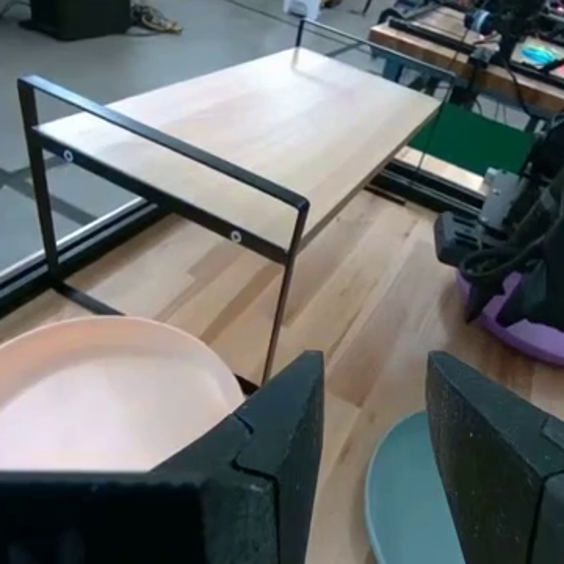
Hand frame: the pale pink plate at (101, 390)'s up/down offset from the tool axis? 139 millimeters down
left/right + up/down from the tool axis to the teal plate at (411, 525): 40 millimeters right; 210 millimeters down
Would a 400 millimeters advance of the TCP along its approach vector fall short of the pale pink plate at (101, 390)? no
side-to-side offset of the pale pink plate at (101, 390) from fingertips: 179 millimeters left
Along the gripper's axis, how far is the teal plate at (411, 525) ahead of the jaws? 167 millimeters
